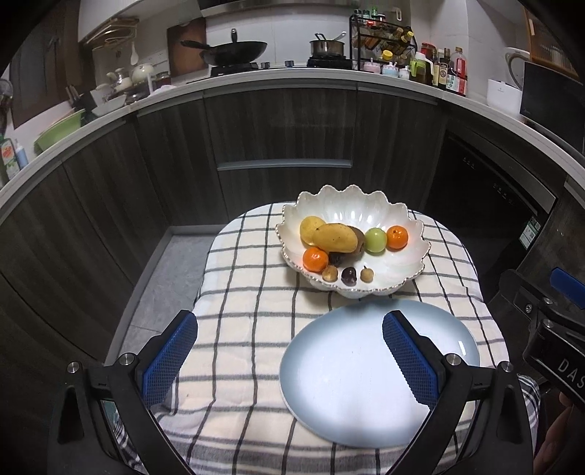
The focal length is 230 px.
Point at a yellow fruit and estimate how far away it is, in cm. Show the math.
Pixel: (332, 238)
Edge pixels: (312, 236), (357, 238)
Apparent size = √((357 − 312)² + (238 − 236)²) = 45 px
True size ≈ 7.8 cm
Depth = focal length × true size ÷ apparent size = 230 × 7.8 ÷ 45 = 39.9 cm
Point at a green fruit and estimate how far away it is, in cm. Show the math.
Pixel: (376, 239)
Edge pixels: (375, 227), (375, 253)
Apparent size = 253 − 227 = 26 px
True size ≈ 4.9 cm
Depth = focal length × true size ÷ apparent size = 230 × 4.9 ÷ 26 = 43.3 cm
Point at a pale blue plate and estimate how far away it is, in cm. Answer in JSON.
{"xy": [344, 386], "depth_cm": 25.9}
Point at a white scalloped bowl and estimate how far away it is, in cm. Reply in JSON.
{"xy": [350, 206], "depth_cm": 50.1}
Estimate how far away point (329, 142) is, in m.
0.842
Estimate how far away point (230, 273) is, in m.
0.419
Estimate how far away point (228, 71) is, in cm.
79.9
